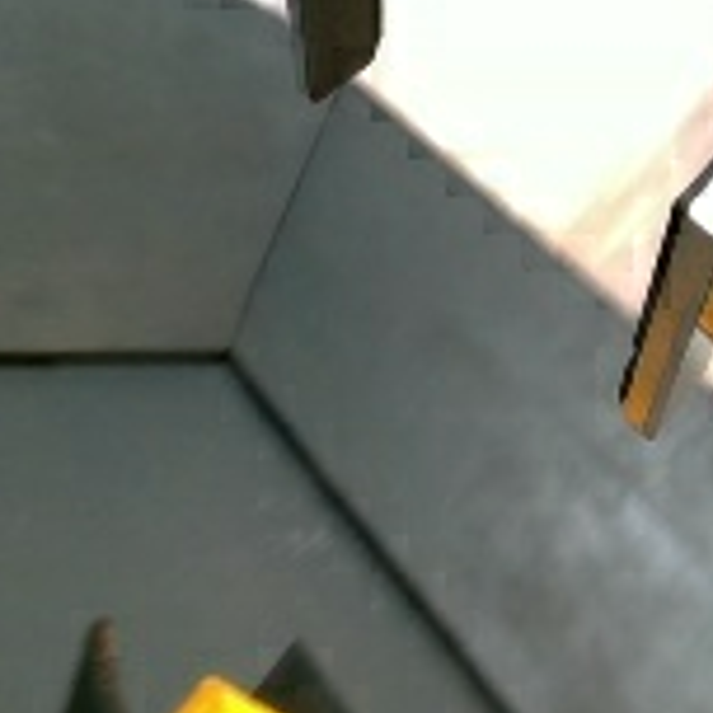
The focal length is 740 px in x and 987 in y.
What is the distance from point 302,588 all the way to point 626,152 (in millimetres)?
359

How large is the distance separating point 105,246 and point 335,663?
23.0cm

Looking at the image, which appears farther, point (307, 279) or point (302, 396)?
point (307, 279)

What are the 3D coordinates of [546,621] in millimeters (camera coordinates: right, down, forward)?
(104, 109, 392)

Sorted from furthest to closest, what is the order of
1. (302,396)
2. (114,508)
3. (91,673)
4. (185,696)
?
(302,396) > (114,508) > (185,696) > (91,673)

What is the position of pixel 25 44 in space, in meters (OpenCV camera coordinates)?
(-0.182, -0.130, 0.425)

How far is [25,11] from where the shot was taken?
427 millimetres

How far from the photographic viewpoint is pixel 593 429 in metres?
0.439

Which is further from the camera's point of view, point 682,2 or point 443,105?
point 443,105

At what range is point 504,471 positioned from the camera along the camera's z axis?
0.437 meters

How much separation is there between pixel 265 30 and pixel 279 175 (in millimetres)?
84

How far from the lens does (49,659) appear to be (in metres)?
0.294

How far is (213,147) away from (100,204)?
0.308 feet

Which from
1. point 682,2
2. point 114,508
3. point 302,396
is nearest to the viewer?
point 114,508

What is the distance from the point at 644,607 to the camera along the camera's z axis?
1.266ft

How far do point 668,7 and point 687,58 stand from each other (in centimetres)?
3.5

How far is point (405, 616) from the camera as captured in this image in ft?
1.350

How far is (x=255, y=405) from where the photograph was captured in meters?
0.496

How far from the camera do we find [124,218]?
1.512ft

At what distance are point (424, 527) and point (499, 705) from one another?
0.283 feet

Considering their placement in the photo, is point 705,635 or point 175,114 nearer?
point 705,635

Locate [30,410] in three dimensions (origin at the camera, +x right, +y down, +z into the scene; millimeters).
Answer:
(-166, 21, 394)

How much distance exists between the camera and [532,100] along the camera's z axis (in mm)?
601
